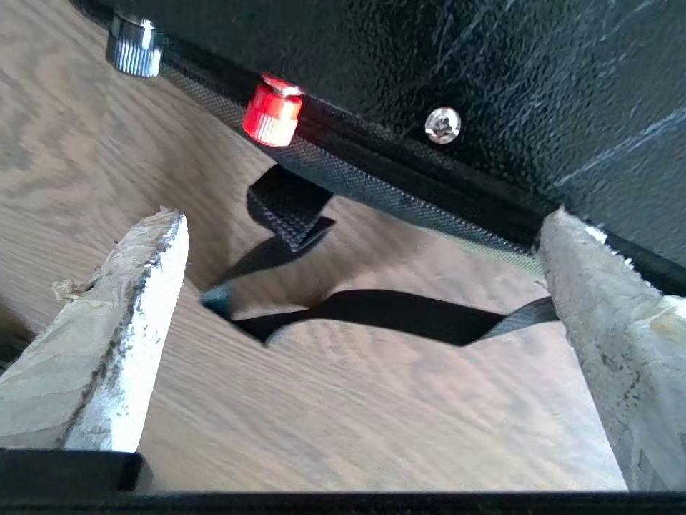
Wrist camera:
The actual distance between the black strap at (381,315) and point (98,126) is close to 216 millimetres.
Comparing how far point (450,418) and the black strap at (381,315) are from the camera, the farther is point (450,418).
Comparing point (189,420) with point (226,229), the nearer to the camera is point (226,229).
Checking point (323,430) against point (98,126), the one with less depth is point (98,126).
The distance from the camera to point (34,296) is 358 millimetres.
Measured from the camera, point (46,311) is 364 millimetres away.
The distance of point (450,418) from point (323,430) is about 103 millimetres.
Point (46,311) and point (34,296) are 15 millimetres apart.
